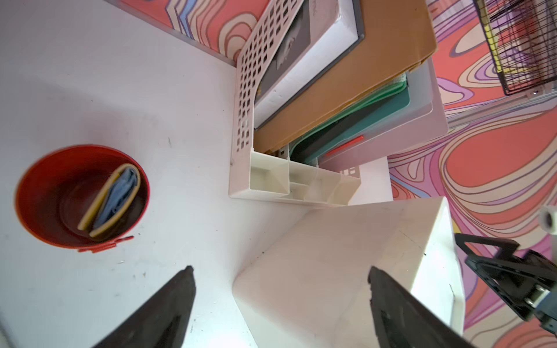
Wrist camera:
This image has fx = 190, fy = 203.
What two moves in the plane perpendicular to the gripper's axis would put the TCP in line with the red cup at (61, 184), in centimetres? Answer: left: 25.1 and down: 2.5
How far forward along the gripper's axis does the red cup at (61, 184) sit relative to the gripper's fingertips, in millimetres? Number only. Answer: 131
